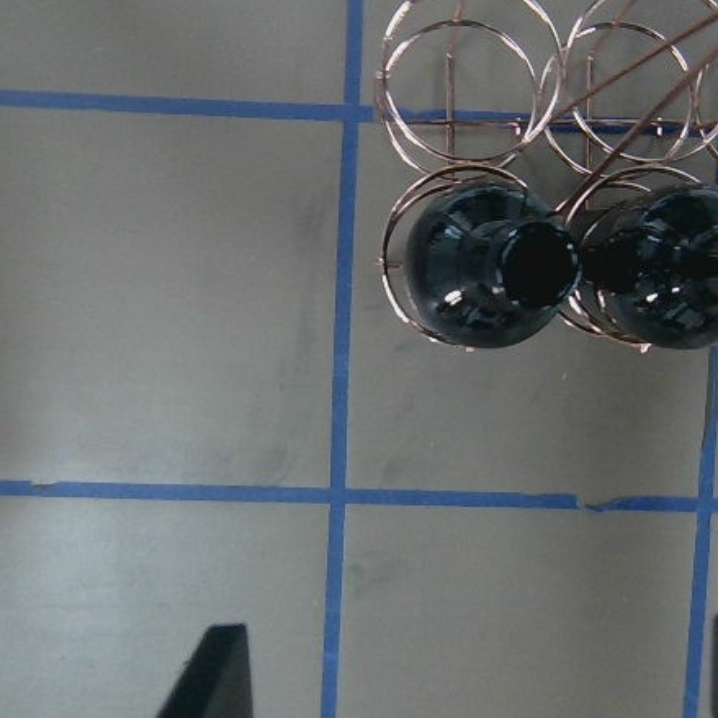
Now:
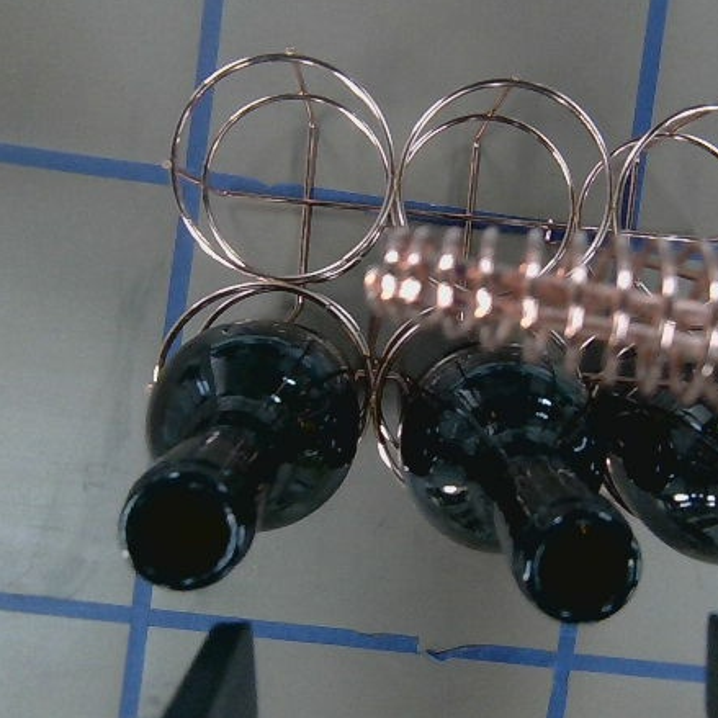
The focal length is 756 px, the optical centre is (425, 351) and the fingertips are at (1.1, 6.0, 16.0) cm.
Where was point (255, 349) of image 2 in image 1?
[481, 198]
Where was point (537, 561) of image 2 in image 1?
out of view
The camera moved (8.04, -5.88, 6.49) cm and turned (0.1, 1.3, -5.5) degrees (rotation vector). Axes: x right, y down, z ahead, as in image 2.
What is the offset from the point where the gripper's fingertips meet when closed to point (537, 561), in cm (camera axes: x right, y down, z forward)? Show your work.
Same point in image 1: out of view, so can't triangulate
Depth by eye ~ 16.4 cm
Right of the camera = (x - centre x) * depth / focal length = (537 - 425) * 16.4 / 756 = 2.4 cm
Down from the camera = (y - centre y) * depth / focal length = (561 - 351) * 16.4 / 756 = 4.6 cm
Offset = (right, down, depth) - fingertips = (2.4, 4.6, 16.4) - (1.1, 6.0, 16.0) = (1.3, -1.4, 0.4) cm
Between the fingers? maybe
